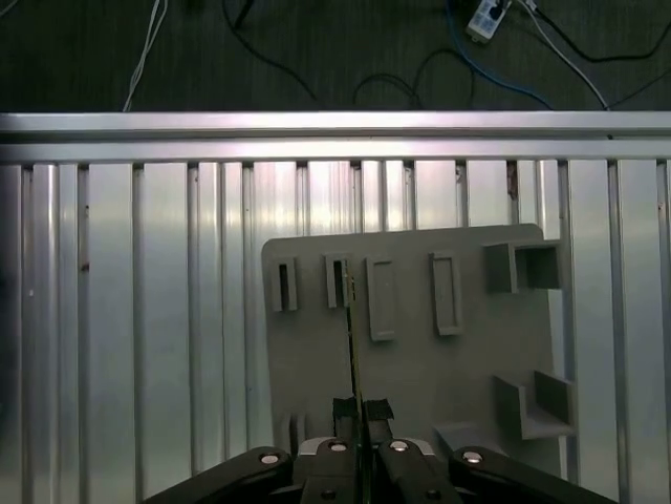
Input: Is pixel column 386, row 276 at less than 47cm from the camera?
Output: Yes.
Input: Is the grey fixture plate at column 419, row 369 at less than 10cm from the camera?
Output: No.
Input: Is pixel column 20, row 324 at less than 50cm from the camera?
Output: Yes.
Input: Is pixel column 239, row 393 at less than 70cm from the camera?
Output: Yes.
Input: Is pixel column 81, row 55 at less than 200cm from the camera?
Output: Yes.
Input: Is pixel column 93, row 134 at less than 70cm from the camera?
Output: Yes.
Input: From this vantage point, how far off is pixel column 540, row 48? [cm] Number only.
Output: 119.9
